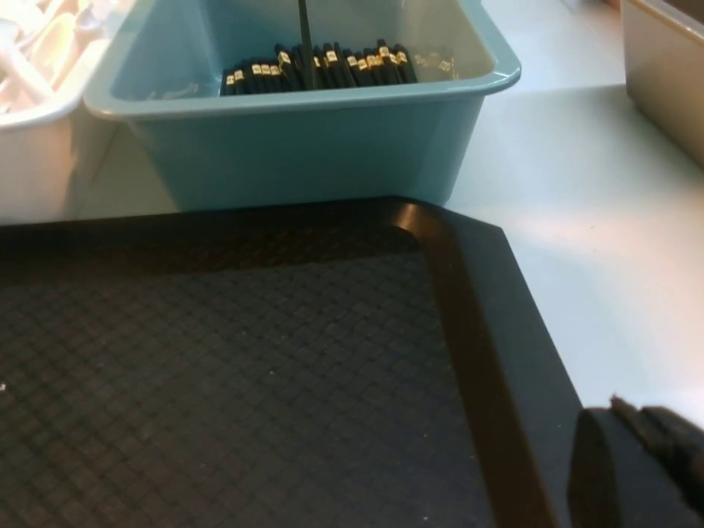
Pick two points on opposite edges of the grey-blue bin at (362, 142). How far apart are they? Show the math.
Real span: about 20.0 cm
Opposite edges: (86, 105), (481, 105)
Apparent span = 481 - 86 = 395 px
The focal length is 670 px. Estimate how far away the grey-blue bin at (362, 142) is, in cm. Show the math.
Depth = focal length * real span / apparent span = 670 * 20.0 / 395 = 33.9 cm
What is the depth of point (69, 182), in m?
0.388
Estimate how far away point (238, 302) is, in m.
0.342
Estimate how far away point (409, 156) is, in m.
0.379
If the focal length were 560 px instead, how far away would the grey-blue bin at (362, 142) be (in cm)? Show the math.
Depth = focal length * real span / apparent span = 560 * 20.0 / 395 = 28.4 cm
